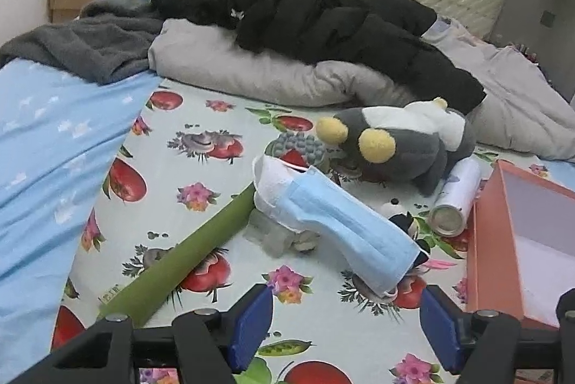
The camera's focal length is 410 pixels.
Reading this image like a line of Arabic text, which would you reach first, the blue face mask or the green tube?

the blue face mask

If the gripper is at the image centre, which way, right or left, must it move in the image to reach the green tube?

left

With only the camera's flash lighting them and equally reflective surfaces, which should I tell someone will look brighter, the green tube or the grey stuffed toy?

the green tube

